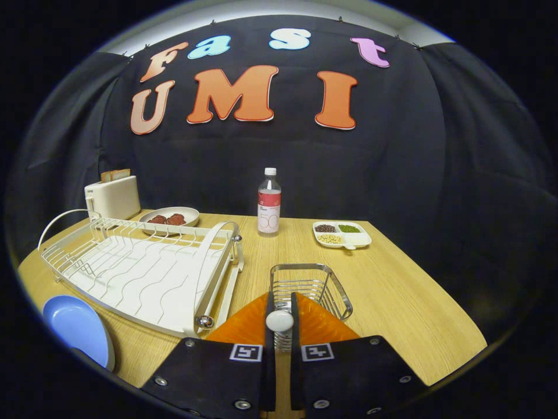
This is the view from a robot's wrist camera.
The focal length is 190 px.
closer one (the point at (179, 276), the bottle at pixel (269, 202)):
The point at (179, 276).
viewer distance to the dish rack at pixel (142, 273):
26.1 cm.
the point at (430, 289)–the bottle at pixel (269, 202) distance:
43.0 cm.
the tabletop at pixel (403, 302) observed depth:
22.5 cm.
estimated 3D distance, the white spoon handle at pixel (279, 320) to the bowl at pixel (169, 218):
54.4 cm.
